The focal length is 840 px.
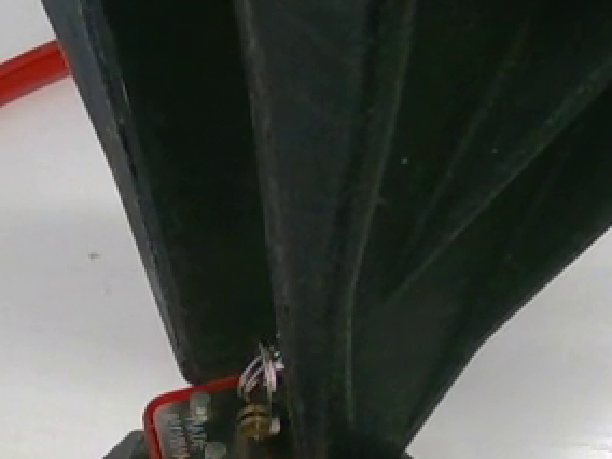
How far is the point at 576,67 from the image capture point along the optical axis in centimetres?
8.7

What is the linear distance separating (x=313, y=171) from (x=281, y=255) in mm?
14

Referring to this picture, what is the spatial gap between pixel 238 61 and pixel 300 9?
0.038 meters

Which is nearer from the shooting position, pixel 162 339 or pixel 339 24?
pixel 339 24

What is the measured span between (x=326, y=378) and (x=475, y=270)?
24mm

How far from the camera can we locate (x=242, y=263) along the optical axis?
12.0cm

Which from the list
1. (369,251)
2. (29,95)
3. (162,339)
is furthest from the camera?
(29,95)

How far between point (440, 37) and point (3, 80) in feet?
0.969

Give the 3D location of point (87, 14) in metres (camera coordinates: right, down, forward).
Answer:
(-0.024, -0.023, 0.095)

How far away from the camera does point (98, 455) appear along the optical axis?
10.83 inches

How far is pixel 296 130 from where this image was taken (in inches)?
3.03

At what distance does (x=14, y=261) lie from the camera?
317 mm

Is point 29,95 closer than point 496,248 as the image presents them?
No

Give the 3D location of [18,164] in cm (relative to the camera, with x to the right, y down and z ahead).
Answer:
(-11.4, -2.5, 33.4)

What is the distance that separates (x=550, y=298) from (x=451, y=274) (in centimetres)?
15.8

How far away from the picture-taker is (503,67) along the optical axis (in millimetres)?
89

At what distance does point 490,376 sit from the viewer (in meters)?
0.245

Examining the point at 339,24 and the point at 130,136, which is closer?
the point at 339,24

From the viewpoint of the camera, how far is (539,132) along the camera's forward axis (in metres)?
0.088

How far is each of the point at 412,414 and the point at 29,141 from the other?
0.266 m

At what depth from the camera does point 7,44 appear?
36.0cm

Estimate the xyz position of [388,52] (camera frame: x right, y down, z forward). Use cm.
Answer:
(0.6, -1.3, 6.7)

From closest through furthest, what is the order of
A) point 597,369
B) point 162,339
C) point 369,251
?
point 369,251
point 597,369
point 162,339
